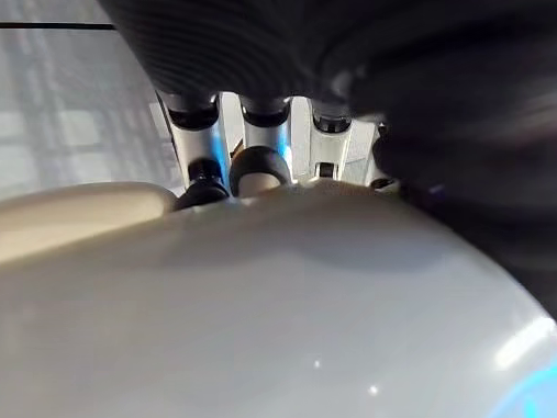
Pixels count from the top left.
1. In this photo, does the spot at pixel (147, 414) lie less than 80mm from the point the shot was taken from? Reply YES or NO.
YES
2. In this photo, does the spot at pixel (140, 7) lie less than 130mm from the point the shot was taken from? Reply YES or NO.
YES
3. In this photo, does the spot at pixel (416, 200) lie less than 80mm from the point the shot was taken from? Reply YES or NO.
YES
4. In this photo, does the spot at pixel (248, 180) lie less than 300mm from the point the shot was taken from? Reply YES or NO.
YES
5. In this photo, does the spot at pixel (491, 369) lie less than 20mm from the point the shot was taken from? Reply YES or NO.
NO
6. In this photo, does the spot at pixel (423, 228) lie less than 40mm from the point the shot was taken from? Reply YES or NO.
NO
